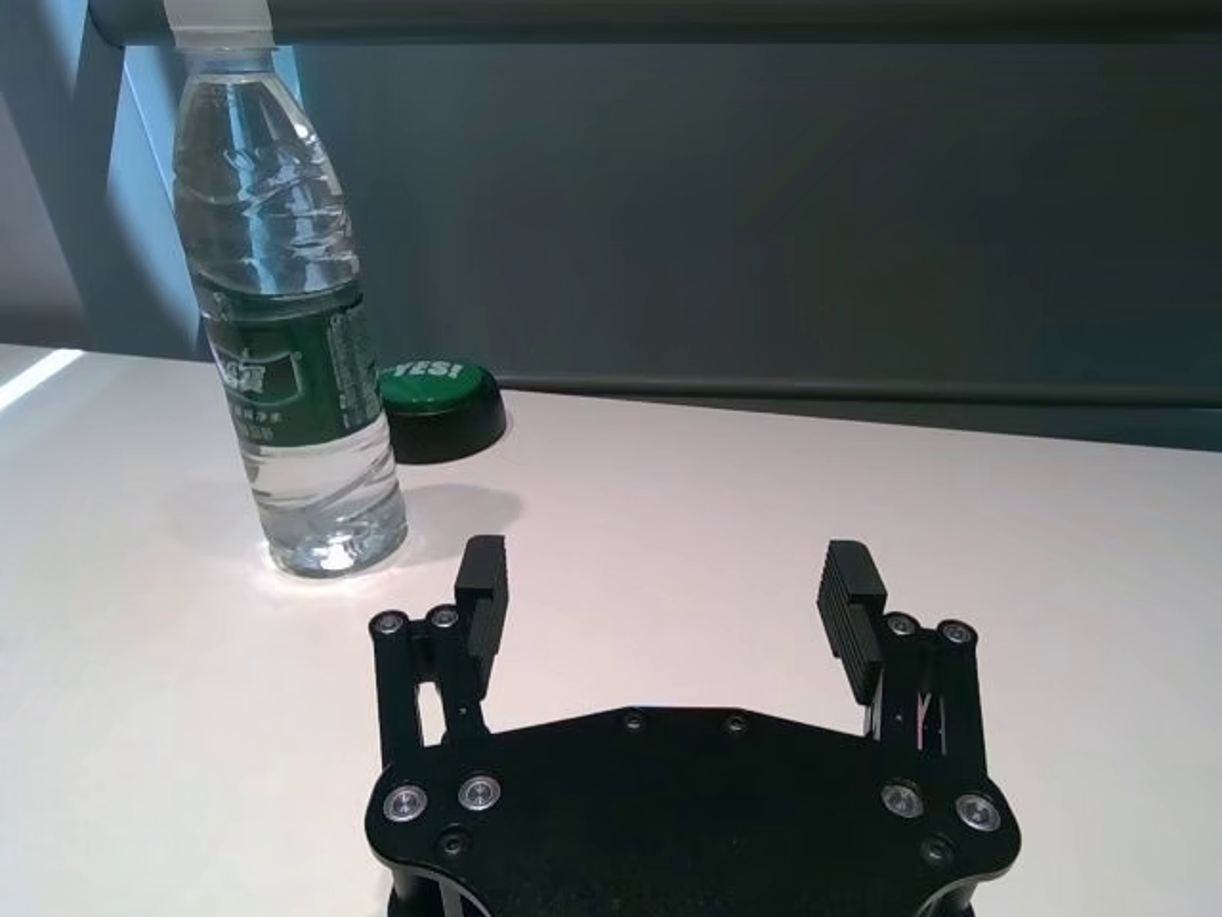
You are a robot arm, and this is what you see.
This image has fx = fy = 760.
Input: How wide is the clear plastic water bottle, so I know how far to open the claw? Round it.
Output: 0.06 m.
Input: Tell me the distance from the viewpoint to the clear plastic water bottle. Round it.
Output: 0.26 m.
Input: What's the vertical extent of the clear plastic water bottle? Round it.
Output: 0.20 m.
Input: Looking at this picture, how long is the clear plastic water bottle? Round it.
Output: 0.20 m.
